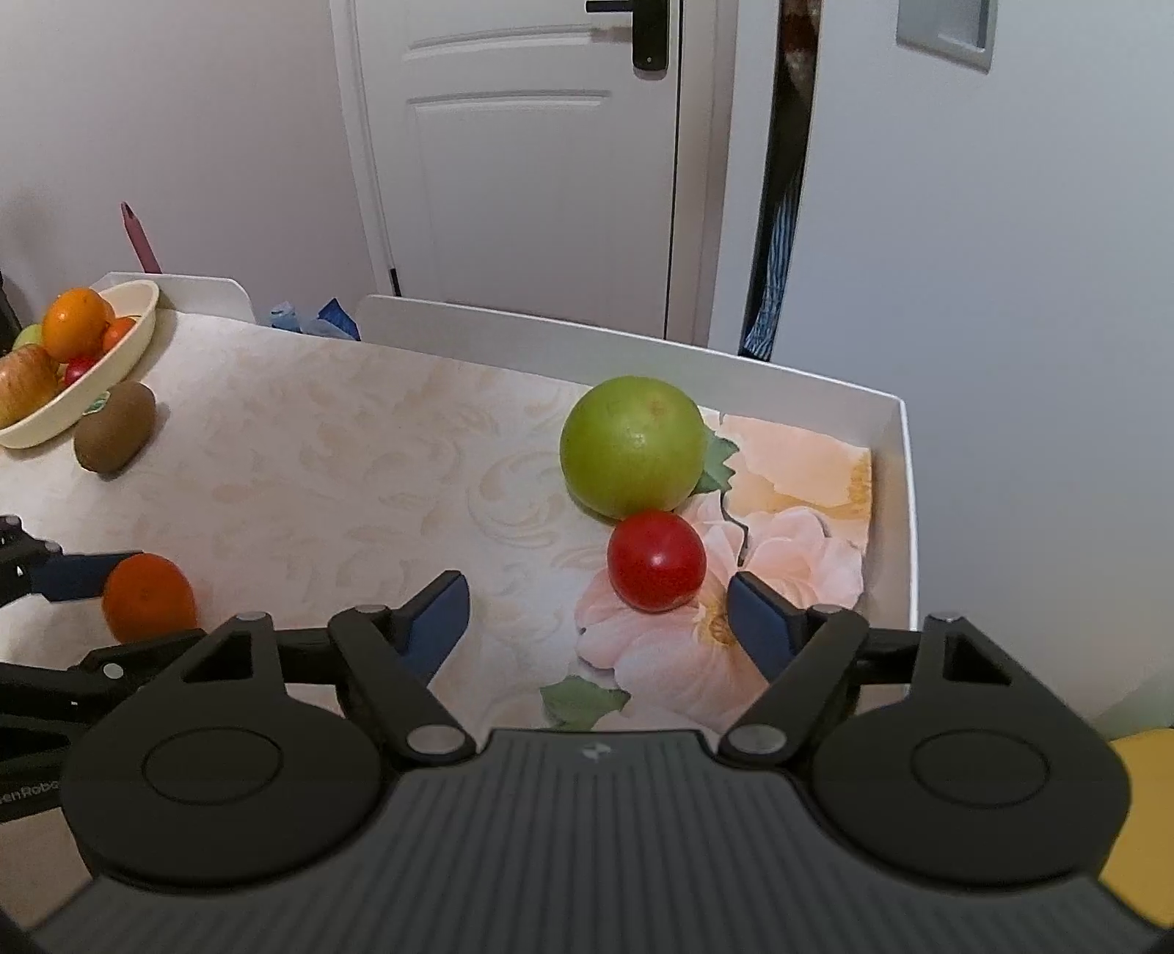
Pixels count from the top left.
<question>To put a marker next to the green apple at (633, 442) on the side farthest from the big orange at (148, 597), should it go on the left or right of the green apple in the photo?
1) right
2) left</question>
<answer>1</answer>
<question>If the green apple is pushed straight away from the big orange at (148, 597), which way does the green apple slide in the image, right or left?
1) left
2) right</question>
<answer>2</answer>
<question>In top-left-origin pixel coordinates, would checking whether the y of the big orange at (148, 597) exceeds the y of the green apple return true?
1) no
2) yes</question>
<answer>2</answer>
